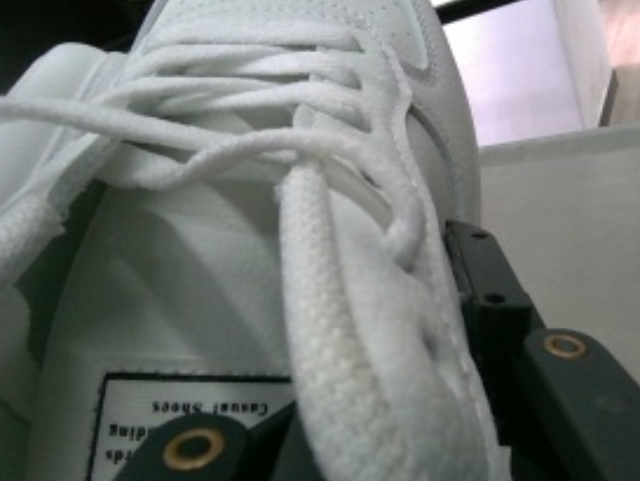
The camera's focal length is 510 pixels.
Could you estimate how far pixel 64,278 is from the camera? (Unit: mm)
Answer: It's about 106 millimetres away.
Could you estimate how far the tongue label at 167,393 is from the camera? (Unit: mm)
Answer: It's about 93 millimetres away.
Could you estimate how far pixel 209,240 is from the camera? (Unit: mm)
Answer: It's about 99 millimetres away.
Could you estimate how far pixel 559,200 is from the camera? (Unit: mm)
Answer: It's about 307 millimetres away.
